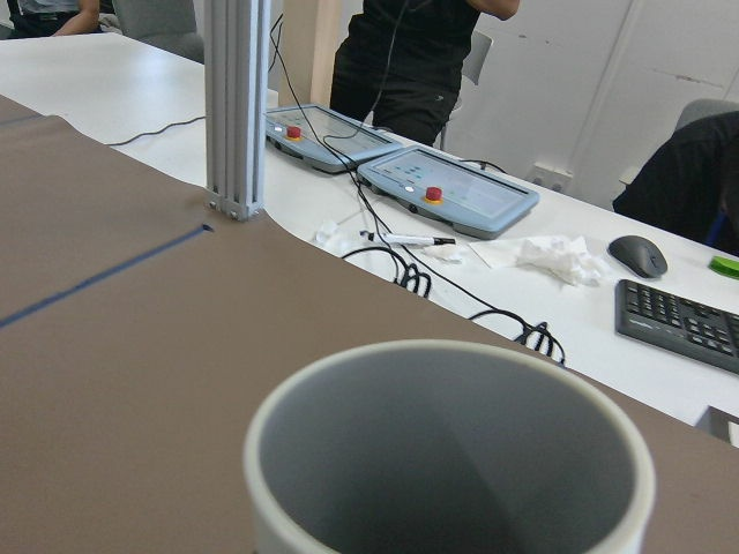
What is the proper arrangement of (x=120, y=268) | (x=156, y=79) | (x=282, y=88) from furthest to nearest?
(x=156, y=79) → (x=282, y=88) → (x=120, y=268)

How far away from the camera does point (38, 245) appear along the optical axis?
0.534 meters

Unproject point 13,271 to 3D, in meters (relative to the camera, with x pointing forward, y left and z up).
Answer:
(0.494, 0.332, 0.003)

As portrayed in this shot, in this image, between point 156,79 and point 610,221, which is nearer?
point 610,221

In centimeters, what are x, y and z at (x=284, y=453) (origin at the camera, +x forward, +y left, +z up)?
(12.9, 2.1, -4.3)

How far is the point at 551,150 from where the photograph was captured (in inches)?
90.36

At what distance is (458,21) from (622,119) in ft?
3.291

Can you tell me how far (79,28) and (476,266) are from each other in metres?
2.213

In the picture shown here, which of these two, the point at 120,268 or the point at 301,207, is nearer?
the point at 120,268

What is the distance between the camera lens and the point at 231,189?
23.78 inches

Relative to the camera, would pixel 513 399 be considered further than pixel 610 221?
No

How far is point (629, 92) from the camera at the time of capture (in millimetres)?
2063

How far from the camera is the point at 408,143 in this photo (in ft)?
3.841

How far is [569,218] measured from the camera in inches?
40.25

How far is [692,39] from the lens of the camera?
1.903 m

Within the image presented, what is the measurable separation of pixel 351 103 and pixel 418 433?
149.2 cm

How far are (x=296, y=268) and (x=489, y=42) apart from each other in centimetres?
134.6

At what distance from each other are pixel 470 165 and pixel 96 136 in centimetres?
73.1

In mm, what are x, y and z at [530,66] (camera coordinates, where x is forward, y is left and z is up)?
(2189, -654, 857)

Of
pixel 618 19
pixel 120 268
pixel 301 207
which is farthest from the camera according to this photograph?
pixel 618 19

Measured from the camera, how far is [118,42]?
1.595 meters

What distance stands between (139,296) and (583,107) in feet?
6.899

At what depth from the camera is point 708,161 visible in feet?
3.717
